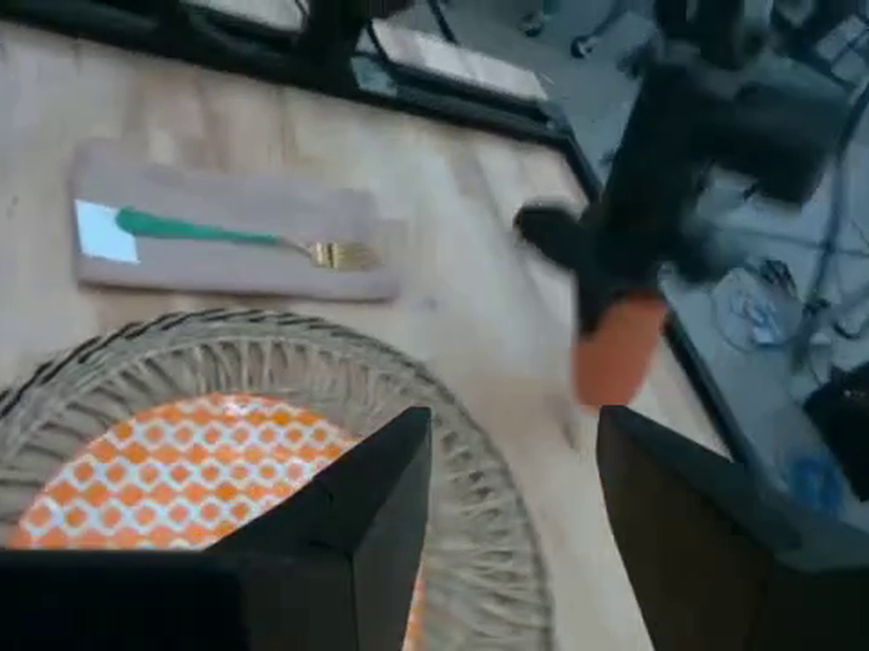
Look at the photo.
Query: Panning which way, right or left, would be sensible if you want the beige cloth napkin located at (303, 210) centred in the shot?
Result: Left
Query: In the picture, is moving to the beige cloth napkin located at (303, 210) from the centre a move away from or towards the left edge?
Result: Towards
